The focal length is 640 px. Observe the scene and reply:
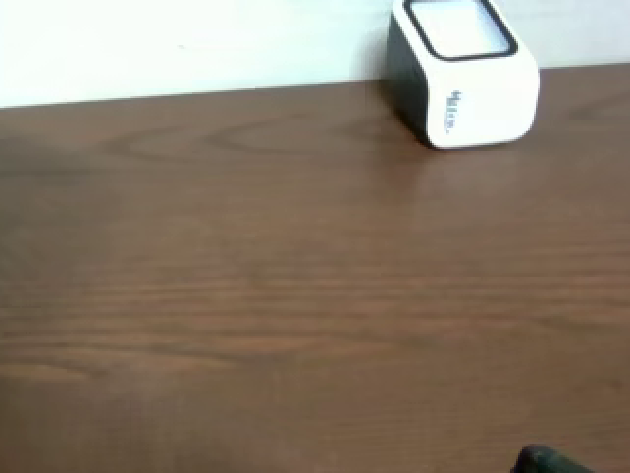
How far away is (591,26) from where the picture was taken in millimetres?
656

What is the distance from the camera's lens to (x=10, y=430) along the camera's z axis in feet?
0.90

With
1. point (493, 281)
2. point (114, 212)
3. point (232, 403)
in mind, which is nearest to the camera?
point (232, 403)

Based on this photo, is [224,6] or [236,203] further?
[224,6]

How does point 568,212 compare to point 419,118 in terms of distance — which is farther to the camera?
point 419,118

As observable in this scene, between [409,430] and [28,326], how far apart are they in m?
0.20

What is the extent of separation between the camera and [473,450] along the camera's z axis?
0.975 ft

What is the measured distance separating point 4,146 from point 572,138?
1.504ft

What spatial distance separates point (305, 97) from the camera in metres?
0.60

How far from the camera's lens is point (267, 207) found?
44.3cm

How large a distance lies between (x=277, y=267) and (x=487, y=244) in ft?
0.44

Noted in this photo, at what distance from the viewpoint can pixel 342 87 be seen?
0.62 m

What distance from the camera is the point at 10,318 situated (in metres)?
0.33

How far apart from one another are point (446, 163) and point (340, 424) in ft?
0.87

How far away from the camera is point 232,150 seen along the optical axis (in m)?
0.51

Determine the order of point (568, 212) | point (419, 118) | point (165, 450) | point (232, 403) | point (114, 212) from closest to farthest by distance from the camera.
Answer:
point (165, 450)
point (232, 403)
point (114, 212)
point (568, 212)
point (419, 118)

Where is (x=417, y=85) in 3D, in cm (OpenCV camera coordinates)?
(7.4, -11.4, 50.8)

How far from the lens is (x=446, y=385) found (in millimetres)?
327

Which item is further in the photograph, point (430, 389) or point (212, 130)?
point (212, 130)

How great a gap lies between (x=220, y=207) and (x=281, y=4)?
22.6 centimetres

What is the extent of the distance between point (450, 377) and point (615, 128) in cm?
33.5

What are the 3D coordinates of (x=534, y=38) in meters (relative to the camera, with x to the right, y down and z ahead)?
(0.201, -0.186, 0.648)

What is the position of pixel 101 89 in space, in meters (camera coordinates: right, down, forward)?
(-0.197, -0.136, 0.566)
